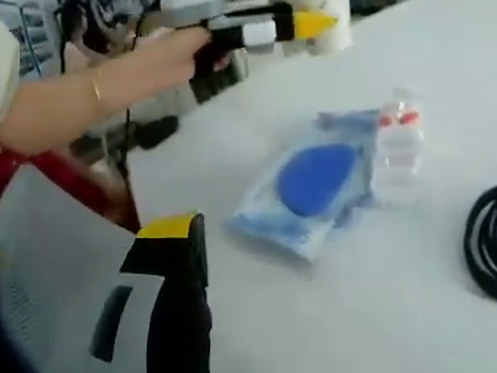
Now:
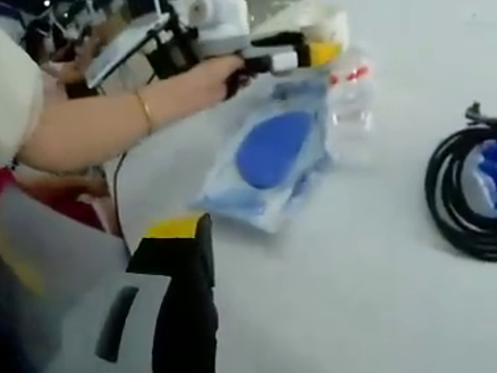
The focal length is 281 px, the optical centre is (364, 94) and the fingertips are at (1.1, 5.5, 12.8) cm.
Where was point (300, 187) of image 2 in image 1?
[343, 220]
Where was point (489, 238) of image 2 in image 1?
out of view
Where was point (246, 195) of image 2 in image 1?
[287, 220]
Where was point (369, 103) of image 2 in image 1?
[418, 149]
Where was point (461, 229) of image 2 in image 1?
[494, 275]
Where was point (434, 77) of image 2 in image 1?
[476, 129]
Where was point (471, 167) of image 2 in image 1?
out of view
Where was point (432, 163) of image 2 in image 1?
[473, 213]
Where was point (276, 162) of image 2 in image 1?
[318, 191]
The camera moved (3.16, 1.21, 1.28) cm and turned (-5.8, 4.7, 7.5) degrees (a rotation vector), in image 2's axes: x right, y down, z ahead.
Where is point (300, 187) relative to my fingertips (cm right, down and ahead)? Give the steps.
Match in image 1: (343, 220)
Lens distortion: too large to triangulate
Estimated depth ≈ 24.1 cm
Right of the camera ≈ -5.8 cm
Down from the camera ≈ 8.4 cm
Offset = (right, down, depth) − fingertips = (-5.8, 8.4, 24.1) − (1.1, 5.5, 12.8) = (-6.9, 2.9, 11.3) cm
Between the fingers? no
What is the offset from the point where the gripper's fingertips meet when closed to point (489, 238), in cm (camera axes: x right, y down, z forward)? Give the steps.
Match in image 1: out of view, so can't triangulate
Estimated depth ≈ 16.3 cm
Right of the camera ≈ 8.7 cm
Down from the camera ≈ 10.0 cm
Offset = (right, down, depth) − fingertips = (8.7, 10.0, 16.3) − (1.1, 5.5, 12.8) = (7.6, 4.5, 3.5) cm
Between the fingers? no
